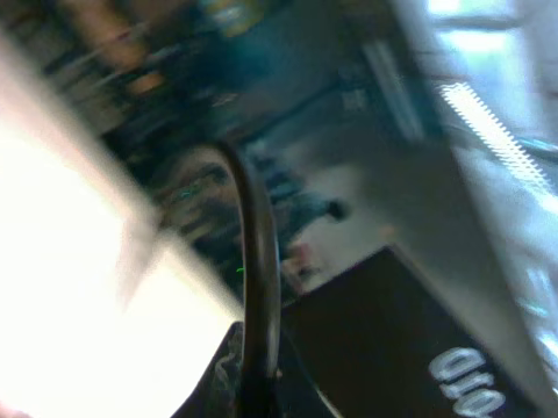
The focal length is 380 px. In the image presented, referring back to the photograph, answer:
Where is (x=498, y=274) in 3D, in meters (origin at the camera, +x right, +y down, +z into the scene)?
(1.826, 0.547, 3.195)

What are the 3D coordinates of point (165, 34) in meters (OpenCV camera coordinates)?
(-0.766, -1.183, 2.513)

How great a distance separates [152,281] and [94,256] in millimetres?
103

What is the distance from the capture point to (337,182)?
3221 millimetres

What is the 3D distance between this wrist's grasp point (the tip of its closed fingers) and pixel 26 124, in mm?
522

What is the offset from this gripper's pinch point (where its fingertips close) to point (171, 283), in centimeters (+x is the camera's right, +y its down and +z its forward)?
(-17.8, 9.3, 54.0)

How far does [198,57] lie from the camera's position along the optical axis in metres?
2.63

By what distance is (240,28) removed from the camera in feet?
8.81

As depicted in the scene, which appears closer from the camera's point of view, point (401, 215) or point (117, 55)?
point (117, 55)

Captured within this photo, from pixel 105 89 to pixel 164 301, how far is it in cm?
224.5

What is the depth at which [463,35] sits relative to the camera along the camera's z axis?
6.998 ft

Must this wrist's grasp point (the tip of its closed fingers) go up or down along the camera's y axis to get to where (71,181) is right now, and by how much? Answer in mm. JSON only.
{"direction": "up", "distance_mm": 73}

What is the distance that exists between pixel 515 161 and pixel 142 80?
2.44 meters

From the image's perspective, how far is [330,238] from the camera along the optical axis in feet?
10.67

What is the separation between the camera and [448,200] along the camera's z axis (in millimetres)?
3112

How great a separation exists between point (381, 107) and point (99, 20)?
2.10m

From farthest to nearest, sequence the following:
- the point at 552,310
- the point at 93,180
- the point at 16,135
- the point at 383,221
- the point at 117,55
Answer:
1. the point at 383,221
2. the point at 552,310
3. the point at 117,55
4. the point at 93,180
5. the point at 16,135

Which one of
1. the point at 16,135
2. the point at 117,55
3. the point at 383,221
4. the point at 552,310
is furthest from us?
the point at 383,221

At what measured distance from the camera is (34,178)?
49.7cm

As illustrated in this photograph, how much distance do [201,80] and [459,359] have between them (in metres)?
2.38

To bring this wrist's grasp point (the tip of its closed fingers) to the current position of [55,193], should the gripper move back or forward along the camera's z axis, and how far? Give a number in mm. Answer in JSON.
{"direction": "forward", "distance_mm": 420}

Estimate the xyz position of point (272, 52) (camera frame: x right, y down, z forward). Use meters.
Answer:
(-0.049, -1.165, 2.808)

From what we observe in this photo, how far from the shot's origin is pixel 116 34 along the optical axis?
2394 mm

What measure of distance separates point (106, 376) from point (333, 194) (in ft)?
8.98

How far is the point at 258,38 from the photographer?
9.025ft

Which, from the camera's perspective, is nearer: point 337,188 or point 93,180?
point 93,180

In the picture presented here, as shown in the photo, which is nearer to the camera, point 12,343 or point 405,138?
point 12,343
